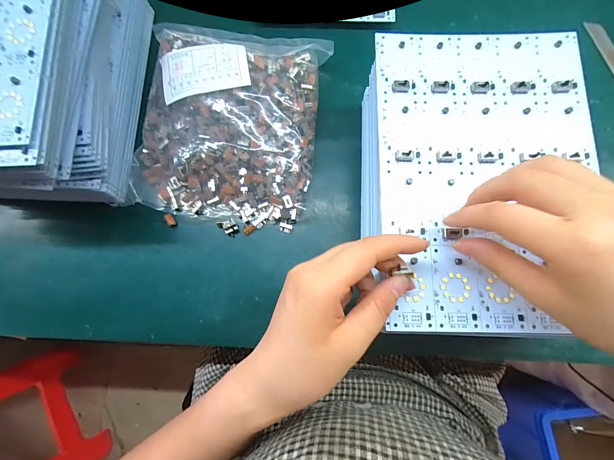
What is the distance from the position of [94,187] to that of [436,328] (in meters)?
0.317

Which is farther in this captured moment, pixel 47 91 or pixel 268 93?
pixel 268 93

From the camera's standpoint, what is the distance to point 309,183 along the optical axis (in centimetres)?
30.3

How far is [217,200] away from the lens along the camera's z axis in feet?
1.016

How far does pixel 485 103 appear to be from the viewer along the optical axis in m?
0.238

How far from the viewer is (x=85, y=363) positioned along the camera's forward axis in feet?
2.704

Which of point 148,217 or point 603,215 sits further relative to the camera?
point 148,217

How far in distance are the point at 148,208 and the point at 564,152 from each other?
36.7cm

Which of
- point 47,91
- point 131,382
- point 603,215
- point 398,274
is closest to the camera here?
point 603,215

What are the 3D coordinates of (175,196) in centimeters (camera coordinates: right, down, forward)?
(-13.6, -3.5, 30.7)

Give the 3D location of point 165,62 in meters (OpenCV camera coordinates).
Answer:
(-0.142, -0.168, 0.298)

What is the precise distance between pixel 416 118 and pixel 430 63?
53 millimetres

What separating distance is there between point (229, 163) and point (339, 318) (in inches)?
7.82

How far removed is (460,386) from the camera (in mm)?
366

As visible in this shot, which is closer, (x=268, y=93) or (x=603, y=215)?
(x=603, y=215)

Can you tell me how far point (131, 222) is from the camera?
30.0cm

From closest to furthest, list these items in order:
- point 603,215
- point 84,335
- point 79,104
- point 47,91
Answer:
point 603,215, point 47,91, point 79,104, point 84,335

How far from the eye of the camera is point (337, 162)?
12.58 inches

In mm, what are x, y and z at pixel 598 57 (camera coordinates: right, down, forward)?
(333, -198, 338)

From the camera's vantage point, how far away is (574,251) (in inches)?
5.31

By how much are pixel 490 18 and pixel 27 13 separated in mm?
453

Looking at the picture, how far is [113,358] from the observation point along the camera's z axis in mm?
885

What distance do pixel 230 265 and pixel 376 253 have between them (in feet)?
0.598
